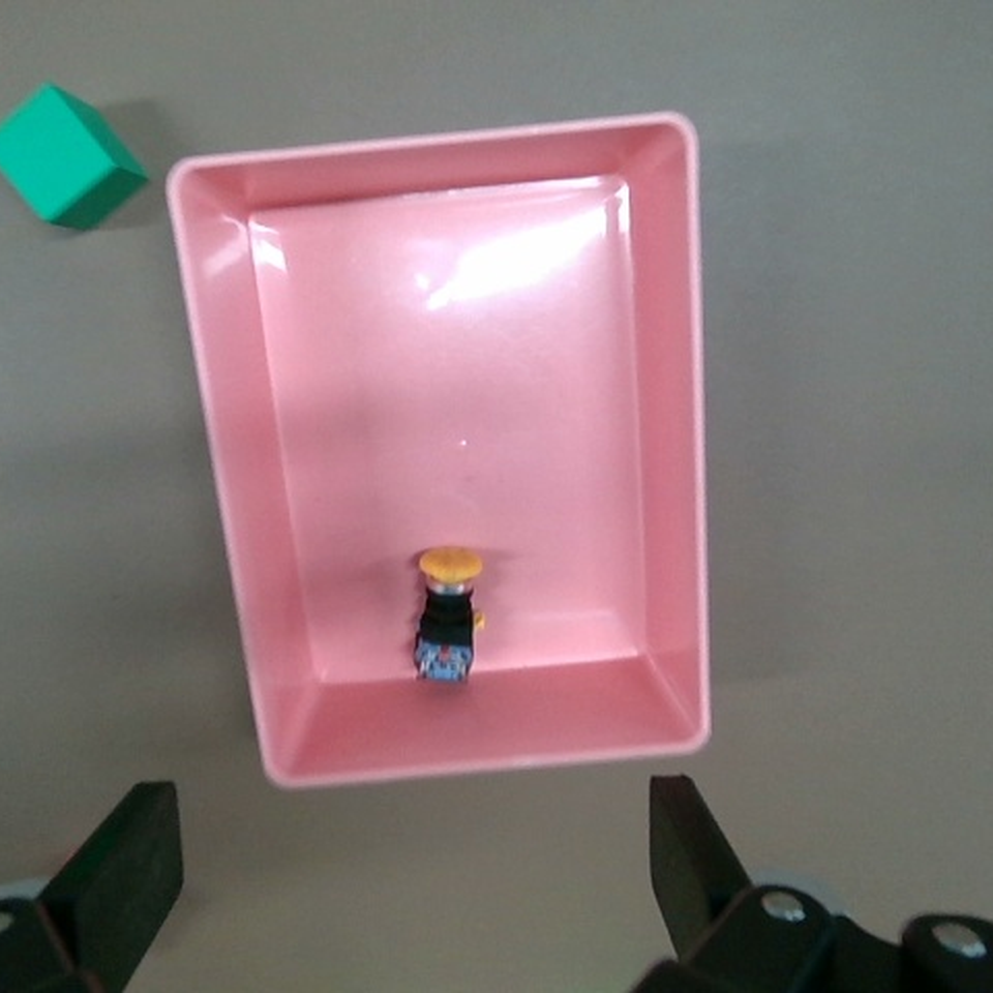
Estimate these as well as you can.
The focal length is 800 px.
Determine whether the pink tray at 447,329 is narrower than 100 millimetres. Answer yes or no.
Answer: No
